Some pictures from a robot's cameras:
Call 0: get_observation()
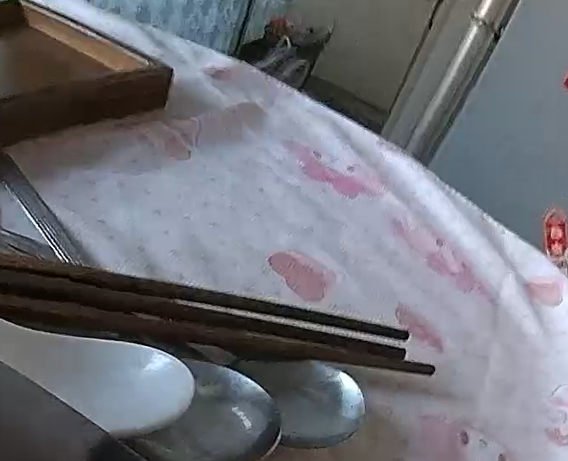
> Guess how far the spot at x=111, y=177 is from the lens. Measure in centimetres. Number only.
24.0
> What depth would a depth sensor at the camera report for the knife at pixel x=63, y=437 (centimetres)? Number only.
10.5
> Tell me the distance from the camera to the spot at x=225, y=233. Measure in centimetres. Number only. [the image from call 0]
23.9
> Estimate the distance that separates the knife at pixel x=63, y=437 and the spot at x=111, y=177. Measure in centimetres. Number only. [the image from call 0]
15.7
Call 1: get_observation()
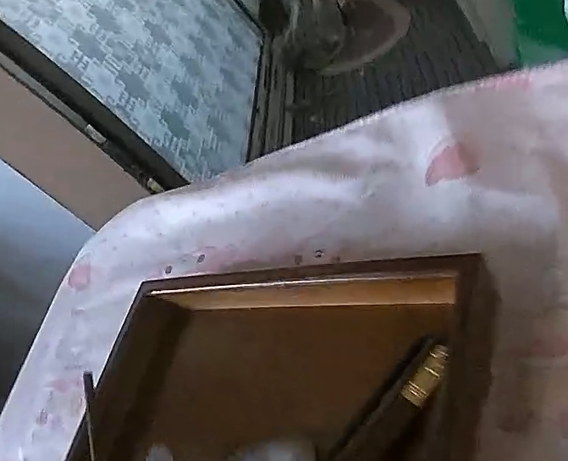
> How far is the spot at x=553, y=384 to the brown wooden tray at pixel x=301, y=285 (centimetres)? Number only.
10.8
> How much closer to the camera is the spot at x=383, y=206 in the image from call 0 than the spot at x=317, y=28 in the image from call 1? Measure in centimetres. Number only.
118.4
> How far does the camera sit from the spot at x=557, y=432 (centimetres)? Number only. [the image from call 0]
22.4
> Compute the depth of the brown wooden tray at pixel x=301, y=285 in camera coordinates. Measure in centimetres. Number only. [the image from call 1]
21.5
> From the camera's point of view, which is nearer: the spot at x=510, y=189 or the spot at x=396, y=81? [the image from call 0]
spot at x=510, y=189
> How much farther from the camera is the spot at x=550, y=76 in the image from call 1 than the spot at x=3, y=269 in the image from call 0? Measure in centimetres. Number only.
7.5
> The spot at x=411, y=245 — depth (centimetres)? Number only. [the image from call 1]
22.3
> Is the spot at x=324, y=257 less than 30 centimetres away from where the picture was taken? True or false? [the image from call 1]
True
